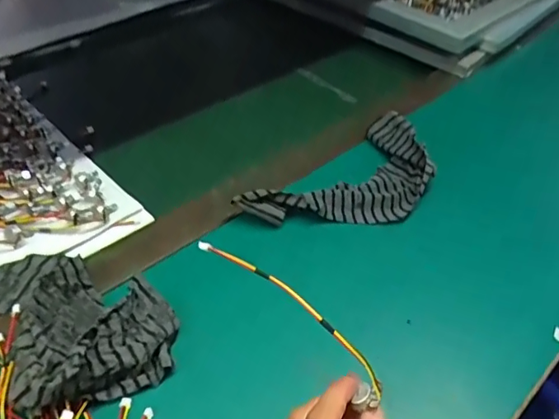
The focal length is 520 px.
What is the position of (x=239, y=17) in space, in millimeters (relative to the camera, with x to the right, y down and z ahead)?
(-75, -360, 976)

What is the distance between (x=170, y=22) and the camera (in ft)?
3.44

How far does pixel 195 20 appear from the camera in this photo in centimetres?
100.4

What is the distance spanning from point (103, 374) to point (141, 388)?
0.04 metres

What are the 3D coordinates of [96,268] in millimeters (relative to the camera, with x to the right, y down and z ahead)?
(-179, 58, 510)

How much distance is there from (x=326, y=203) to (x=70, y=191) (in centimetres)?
27.0

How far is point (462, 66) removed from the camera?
799mm

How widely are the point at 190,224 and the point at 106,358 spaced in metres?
0.19

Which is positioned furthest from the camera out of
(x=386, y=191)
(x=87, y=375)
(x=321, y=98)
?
(x=321, y=98)

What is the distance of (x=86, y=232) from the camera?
1.713 ft

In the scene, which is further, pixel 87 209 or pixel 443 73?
pixel 443 73

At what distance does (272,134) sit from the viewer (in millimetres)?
982

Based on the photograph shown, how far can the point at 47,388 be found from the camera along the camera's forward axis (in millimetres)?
319

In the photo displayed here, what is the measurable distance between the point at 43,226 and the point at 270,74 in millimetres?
603

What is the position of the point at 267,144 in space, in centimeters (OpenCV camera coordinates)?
(-2.3, -12.6, 100.9)

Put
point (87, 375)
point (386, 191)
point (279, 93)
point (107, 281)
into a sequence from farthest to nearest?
1. point (279, 93)
2. point (386, 191)
3. point (107, 281)
4. point (87, 375)

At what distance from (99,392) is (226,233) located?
0.20 m

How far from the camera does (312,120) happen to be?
2.843 feet

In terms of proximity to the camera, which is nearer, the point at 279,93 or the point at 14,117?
the point at 14,117

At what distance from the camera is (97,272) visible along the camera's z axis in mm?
508

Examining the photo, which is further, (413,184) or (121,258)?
(413,184)

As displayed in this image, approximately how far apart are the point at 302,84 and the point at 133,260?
447 millimetres

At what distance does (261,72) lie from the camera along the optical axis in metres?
1.01
